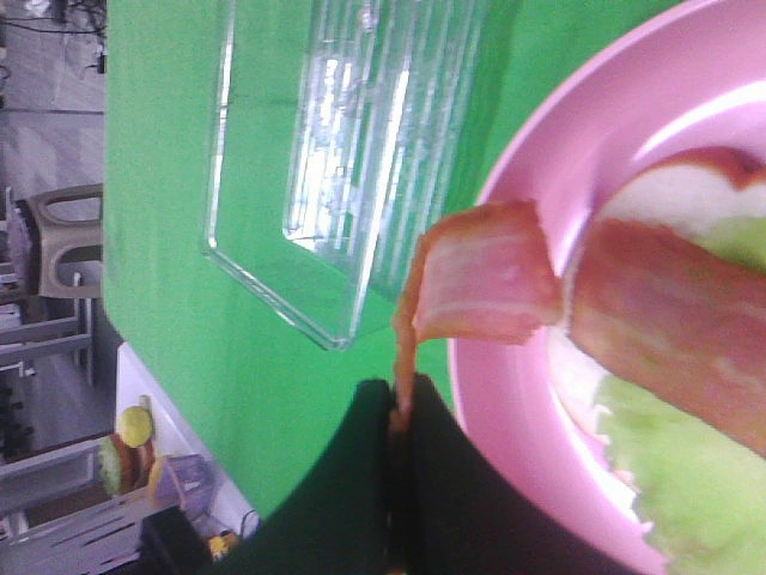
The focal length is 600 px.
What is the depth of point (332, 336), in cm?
25.0
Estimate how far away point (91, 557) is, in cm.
97.4
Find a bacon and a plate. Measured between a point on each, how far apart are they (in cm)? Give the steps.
Bacon: at (672, 316), depth ≈ 16.1 cm
Plate: at (679, 84), depth ≈ 17.1 cm
Gap across the image ≈ 6.5 cm
Depth gap = 17.1 − 16.1 = 1.0 cm
Total distance = √(gap across the image² + depth gap²) = √(6.5² + 1.0²) = 6.6 cm
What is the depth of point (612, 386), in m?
0.179
